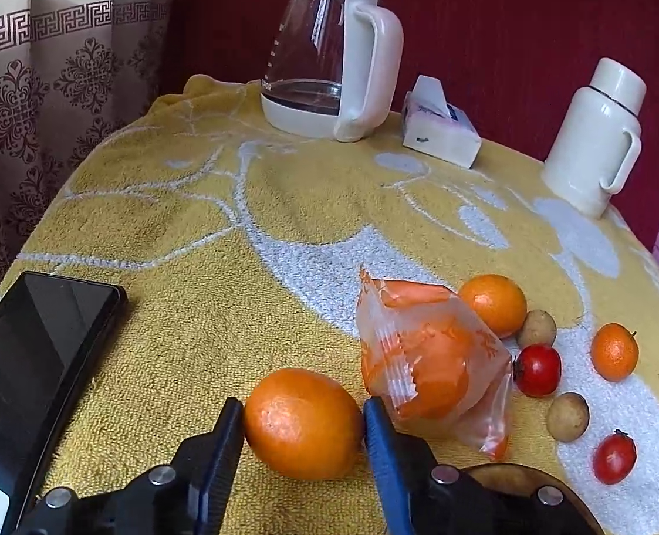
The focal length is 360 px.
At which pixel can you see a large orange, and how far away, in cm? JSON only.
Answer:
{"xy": [304, 424], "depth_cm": 9.9}

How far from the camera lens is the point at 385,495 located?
0.08 meters

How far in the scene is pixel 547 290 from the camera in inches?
10.00

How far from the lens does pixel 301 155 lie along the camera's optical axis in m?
0.33

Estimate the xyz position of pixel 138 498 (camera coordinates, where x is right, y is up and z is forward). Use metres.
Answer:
(-0.039, -0.047, 0.056)

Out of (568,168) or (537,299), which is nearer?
(537,299)

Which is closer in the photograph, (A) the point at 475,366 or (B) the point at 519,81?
(A) the point at 475,366

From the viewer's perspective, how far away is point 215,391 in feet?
0.46

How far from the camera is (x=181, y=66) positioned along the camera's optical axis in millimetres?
852

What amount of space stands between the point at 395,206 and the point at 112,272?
21.5 centimetres

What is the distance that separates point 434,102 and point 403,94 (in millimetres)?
519

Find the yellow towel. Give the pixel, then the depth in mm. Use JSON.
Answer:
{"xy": [213, 208], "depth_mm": 236}

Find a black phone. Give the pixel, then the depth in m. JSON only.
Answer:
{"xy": [8, 414], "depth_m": 0.091}

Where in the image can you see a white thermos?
(595, 138)

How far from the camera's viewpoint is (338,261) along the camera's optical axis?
0.22 metres

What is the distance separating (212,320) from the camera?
0.17 meters

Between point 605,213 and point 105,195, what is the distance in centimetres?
68.2

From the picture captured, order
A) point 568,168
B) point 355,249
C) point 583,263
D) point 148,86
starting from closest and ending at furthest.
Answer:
point 355,249, point 583,263, point 568,168, point 148,86

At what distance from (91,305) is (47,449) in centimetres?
7.5

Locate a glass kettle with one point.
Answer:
(331, 56)

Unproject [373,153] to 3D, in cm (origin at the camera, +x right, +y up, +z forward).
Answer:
(4.8, 12.3, 37.2)

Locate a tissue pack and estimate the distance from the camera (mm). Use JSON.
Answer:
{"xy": [439, 126], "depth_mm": 394}

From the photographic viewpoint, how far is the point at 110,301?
15.1 centimetres
